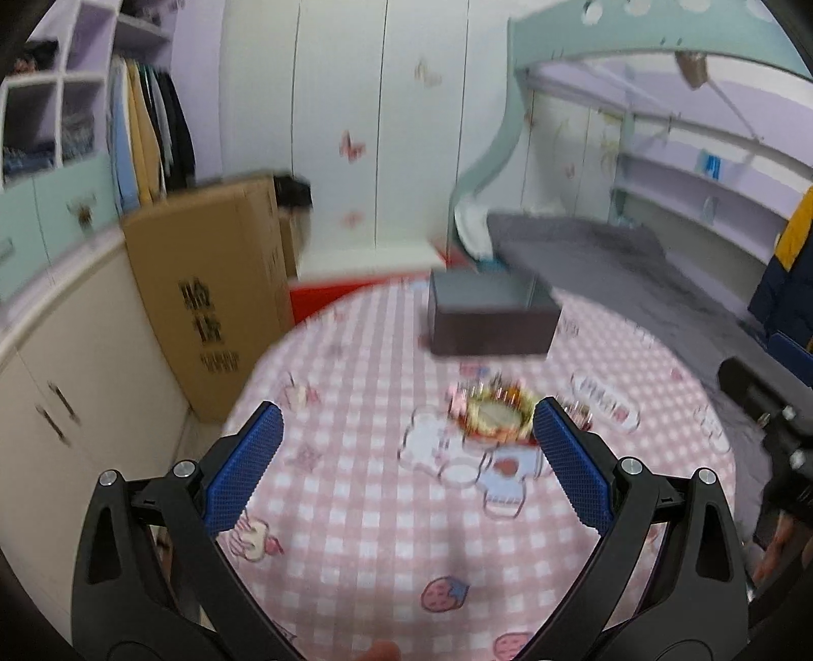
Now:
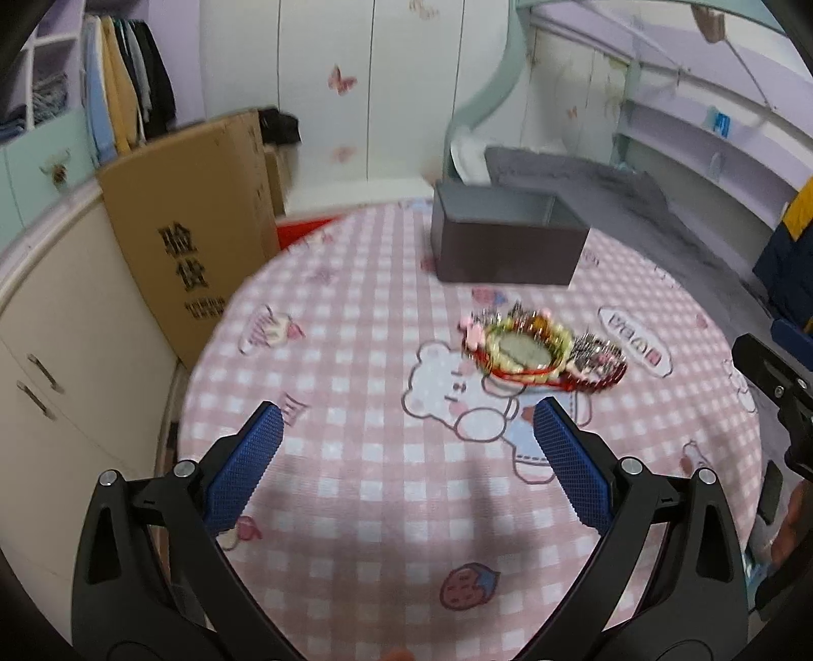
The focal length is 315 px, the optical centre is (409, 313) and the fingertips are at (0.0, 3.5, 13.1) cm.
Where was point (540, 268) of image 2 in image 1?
[521, 342]
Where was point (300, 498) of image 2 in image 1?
[315, 524]
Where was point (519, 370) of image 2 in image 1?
[493, 432]
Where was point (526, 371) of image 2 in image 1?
[499, 432]
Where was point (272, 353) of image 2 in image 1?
[294, 414]
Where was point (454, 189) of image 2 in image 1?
[447, 278]
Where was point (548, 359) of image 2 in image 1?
[518, 422]
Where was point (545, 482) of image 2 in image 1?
[511, 517]
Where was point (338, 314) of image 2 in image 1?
[348, 385]
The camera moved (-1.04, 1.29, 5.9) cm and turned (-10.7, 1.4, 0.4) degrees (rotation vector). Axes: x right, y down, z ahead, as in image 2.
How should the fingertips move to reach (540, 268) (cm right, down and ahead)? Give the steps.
Match in image 1: (521, 342)
Lens distortion: too large to triangulate
Depth ≈ 27.8 cm
Right of the camera ≈ 12.5 cm
Down from the camera ≈ -4.3 cm
From the fingertips = (right, down, depth) − fingertips = (12.5, -4.3, 27.8) − (0.0, 3.5, 13.1) = (12.5, -7.8, 14.7) cm
Would closing now pinch that exact spot? no
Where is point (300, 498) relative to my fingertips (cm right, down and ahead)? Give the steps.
Match in image 1: (315, 524)
Lens distortion: too large to triangulate
Depth ≈ 14.3 cm
Right of the camera ≈ -6.0 cm
Down from the camera ≈ 10.1 cm
From the fingertips = (right, down, depth) − fingertips = (-6.0, 10.1, 14.3) − (0.0, 3.5, 13.1) = (-6.0, 6.6, 1.2) cm
Would closing now pinch that exact spot? no
